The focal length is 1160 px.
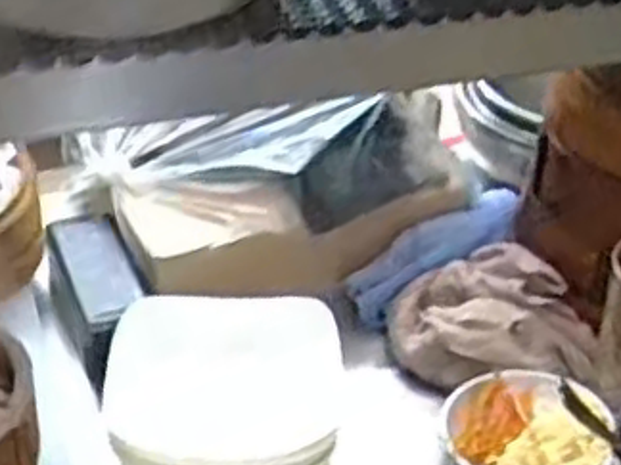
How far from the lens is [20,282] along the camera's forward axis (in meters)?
0.816

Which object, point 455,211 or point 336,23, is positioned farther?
point 455,211

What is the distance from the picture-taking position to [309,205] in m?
0.820

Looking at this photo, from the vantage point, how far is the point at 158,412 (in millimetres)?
765

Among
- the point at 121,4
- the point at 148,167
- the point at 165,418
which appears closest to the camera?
the point at 121,4

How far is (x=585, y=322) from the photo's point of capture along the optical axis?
0.803 meters

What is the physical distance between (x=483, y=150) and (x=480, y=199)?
0.309 ft

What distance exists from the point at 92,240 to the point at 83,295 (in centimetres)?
6.0

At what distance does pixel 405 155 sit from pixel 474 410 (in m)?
0.200

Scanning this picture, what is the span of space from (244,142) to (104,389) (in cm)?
21.5

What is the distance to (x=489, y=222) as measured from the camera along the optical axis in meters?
0.873

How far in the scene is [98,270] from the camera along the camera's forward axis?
32.68 inches

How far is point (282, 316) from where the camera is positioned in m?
0.769

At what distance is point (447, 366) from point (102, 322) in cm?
24.2

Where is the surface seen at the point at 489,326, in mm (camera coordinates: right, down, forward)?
(126, 66, 816)

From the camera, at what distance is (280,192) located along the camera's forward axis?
2.705 ft

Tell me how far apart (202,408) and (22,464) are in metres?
0.140

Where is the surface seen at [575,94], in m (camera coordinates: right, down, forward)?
(0.172, -0.090, 0.764)

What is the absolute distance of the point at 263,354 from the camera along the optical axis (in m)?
0.774

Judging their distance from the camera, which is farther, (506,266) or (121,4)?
(506,266)

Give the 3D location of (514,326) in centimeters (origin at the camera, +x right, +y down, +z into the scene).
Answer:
(14.4, 6.6, 82.2)

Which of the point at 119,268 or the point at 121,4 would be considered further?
the point at 119,268

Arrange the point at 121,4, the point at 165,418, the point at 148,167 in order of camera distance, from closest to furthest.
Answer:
the point at 121,4 → the point at 165,418 → the point at 148,167
